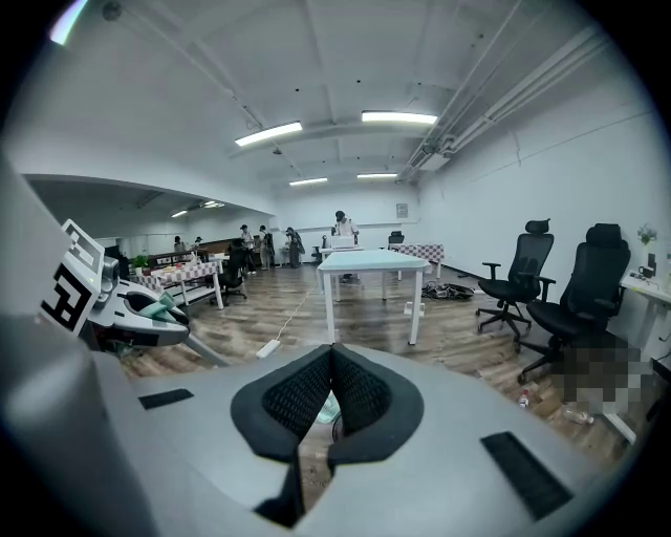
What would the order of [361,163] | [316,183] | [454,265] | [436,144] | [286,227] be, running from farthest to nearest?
1. [286,227]
2. [316,183]
3. [361,163]
4. [454,265]
5. [436,144]

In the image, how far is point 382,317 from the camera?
1.809 m

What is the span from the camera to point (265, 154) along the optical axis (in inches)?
144.41

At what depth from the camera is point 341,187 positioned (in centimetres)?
576.2

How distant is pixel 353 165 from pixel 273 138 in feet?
8.863

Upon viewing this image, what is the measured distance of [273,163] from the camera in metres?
4.186

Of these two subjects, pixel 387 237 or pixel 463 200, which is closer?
pixel 463 200

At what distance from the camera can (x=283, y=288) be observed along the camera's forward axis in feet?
10.428

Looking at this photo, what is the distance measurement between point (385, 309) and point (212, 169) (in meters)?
4.559

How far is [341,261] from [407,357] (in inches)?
37.61

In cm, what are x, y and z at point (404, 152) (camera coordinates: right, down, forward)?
(218.6, -336.9, 388.4)

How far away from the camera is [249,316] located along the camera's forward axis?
1.978 meters

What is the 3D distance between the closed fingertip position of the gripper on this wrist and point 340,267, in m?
1.040

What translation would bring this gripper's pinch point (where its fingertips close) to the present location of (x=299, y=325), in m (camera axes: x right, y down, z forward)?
(-0.356, 0.641, 1.631)

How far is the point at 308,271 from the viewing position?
16.304 feet

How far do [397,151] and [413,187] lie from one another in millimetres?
2132

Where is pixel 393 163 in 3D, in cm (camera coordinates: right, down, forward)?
(210.0, -342.5, 454.8)

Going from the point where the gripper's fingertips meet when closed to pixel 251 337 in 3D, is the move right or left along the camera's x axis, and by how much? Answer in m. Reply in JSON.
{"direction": "left", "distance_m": 0.832}

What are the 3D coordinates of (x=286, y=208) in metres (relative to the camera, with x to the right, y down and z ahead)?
(-1.787, -2.322, 6.079)

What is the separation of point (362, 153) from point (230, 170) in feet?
12.314

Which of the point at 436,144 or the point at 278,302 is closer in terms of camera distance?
the point at 278,302

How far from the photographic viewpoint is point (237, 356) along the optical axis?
1.174 m

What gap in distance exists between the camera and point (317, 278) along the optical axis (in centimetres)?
397.9

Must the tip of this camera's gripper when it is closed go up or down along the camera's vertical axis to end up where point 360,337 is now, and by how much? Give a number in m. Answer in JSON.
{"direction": "down", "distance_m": 0.648}

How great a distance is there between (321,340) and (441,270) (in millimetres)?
4162

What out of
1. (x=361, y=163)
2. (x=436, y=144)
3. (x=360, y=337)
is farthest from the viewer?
(x=361, y=163)

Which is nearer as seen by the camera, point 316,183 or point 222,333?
point 222,333
